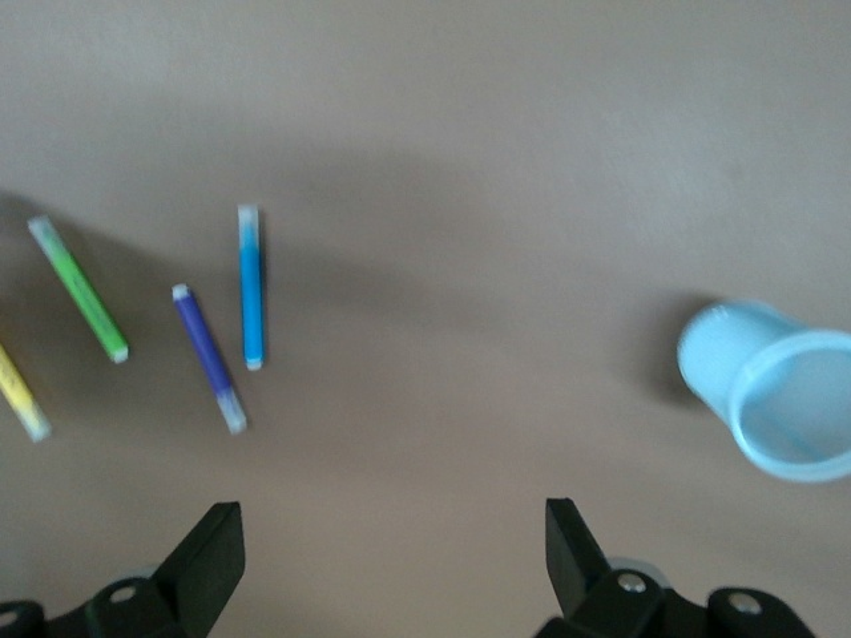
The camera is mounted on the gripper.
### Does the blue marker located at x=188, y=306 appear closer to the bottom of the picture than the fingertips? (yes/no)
no

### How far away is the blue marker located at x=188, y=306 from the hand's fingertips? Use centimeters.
33.1

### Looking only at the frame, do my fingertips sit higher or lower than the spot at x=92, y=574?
higher

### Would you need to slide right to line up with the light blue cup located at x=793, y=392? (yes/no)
yes

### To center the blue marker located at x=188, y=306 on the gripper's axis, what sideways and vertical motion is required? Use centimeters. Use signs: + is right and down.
(-18.6, -4.1)

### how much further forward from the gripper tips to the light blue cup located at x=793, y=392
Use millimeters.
194

